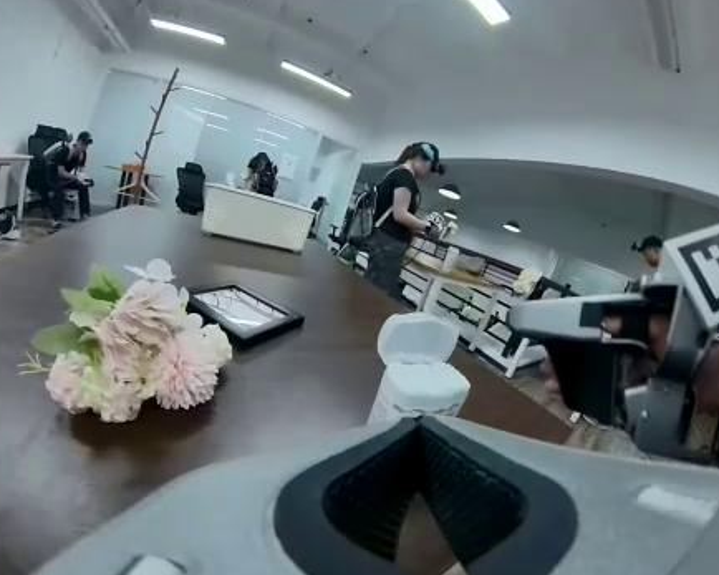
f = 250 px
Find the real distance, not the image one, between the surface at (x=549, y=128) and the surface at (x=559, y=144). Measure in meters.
Approximately 0.26 m.
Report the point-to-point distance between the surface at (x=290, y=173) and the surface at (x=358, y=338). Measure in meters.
Approximately 5.12 m.
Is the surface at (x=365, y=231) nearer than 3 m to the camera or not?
Yep.
